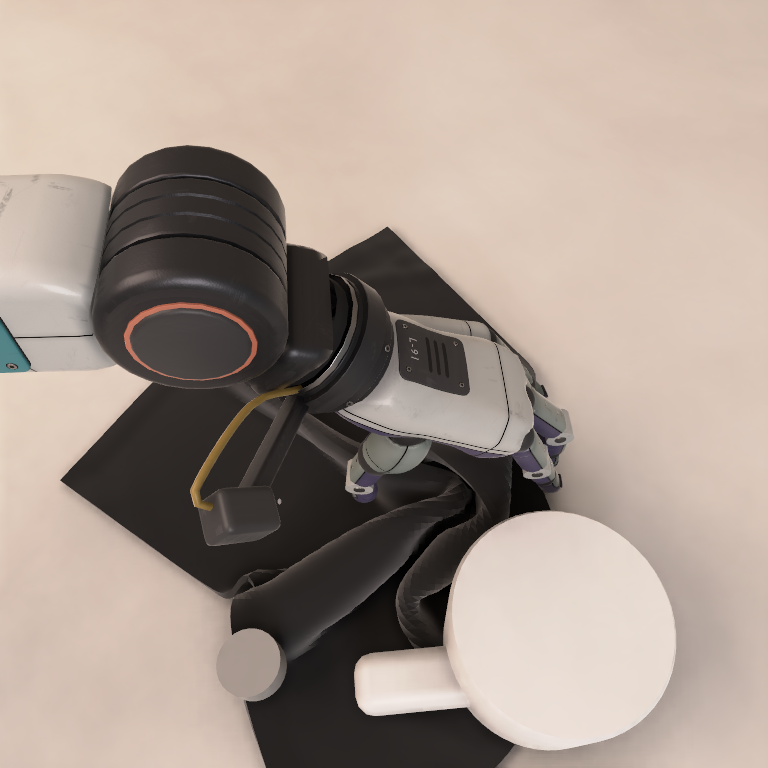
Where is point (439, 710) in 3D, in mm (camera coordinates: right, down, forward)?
(33, 193, 403)

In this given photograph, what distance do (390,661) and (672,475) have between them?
0.235m

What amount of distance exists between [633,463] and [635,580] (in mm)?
143

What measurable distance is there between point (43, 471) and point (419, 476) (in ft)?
0.934

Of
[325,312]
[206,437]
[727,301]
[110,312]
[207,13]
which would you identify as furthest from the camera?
[207,13]

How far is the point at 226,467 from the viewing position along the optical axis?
1.624ft

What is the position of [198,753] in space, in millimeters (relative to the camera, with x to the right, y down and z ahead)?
(-110, 218, 404)

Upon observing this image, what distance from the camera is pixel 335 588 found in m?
0.410

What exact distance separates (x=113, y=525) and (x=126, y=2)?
673 millimetres

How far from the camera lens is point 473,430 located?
33.0 centimetres

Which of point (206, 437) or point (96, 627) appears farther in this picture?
point (206, 437)

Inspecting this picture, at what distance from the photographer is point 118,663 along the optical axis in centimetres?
43.3

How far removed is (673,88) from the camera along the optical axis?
68.2 centimetres

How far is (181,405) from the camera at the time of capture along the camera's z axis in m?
0.525

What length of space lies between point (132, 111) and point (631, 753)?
72.2 cm

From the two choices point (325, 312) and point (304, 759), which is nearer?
point (325, 312)

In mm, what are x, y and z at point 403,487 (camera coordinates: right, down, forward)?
(13, 67, 442)

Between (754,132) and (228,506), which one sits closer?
(228,506)

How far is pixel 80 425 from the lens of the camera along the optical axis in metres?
0.526

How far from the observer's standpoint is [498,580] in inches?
13.97

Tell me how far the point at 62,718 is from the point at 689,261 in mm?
565

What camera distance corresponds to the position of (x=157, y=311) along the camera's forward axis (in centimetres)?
23.2

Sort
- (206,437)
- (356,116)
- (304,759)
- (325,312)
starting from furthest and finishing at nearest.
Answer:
1. (356,116)
2. (206,437)
3. (304,759)
4. (325,312)
